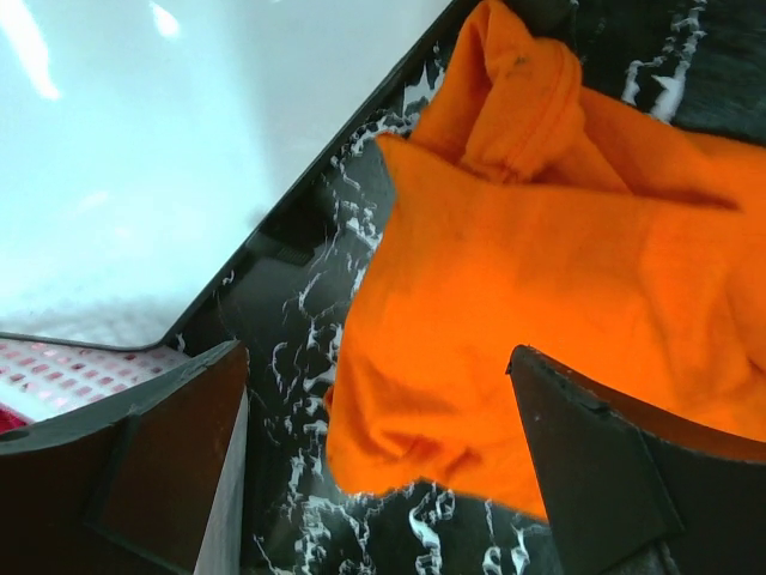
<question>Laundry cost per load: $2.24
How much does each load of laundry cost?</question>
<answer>Each load of laundry costs $2.24.</answer>
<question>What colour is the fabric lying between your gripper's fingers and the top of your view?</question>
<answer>The fabric is bright orange.</answer>
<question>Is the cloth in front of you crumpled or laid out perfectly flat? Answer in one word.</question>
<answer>Crumpled</answer>
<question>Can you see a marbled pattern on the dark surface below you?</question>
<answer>Yes, it's marbled.</answer>
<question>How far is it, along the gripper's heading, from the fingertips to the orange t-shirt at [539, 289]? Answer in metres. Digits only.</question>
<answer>0.038</answer>
